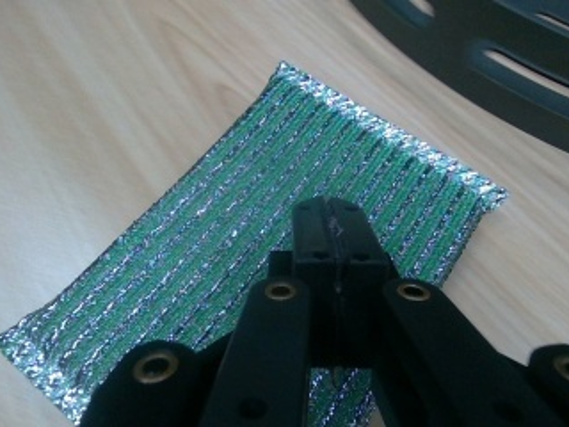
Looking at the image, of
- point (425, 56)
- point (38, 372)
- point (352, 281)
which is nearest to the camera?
point (352, 281)

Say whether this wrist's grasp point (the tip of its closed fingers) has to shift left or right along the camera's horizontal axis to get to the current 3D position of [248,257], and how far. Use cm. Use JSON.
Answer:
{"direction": "left", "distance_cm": 2.0}

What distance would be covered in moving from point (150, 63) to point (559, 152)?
173 millimetres

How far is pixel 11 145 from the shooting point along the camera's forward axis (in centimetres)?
14.8

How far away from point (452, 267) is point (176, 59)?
0.140m

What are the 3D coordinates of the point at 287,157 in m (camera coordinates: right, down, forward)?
(0.001, -0.020, 0.138)

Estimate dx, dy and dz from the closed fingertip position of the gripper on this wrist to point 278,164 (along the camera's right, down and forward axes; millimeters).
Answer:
(-11, -24, 24)

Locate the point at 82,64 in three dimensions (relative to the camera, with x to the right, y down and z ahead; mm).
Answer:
(-88, -65, 167)

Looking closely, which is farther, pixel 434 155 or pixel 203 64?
pixel 203 64

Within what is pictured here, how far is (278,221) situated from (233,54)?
0.092m

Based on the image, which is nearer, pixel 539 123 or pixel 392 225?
pixel 392 225

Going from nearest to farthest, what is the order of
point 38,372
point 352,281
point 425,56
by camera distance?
1. point 352,281
2. point 38,372
3. point 425,56

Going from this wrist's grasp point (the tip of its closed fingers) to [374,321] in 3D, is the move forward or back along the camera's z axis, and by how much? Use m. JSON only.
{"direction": "back", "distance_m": 0.034}

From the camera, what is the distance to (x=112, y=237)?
131 mm

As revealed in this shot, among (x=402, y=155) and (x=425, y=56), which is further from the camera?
(x=425, y=56)

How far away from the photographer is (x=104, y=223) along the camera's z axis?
13.4cm

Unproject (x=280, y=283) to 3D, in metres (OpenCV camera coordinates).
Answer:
(-0.001, 0.014, 0.075)

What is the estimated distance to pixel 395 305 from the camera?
0.225ft

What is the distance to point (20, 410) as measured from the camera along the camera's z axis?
0.107 meters

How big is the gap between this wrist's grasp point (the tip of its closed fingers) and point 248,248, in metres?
0.020

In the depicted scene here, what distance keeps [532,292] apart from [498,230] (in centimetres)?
2.3

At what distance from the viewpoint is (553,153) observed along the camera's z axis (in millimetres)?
151

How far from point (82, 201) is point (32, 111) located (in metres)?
0.051

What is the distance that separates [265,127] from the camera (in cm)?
14.9

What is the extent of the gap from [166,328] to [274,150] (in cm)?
7.2

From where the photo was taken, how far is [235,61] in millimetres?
170

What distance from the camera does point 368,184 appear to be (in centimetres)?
13.1
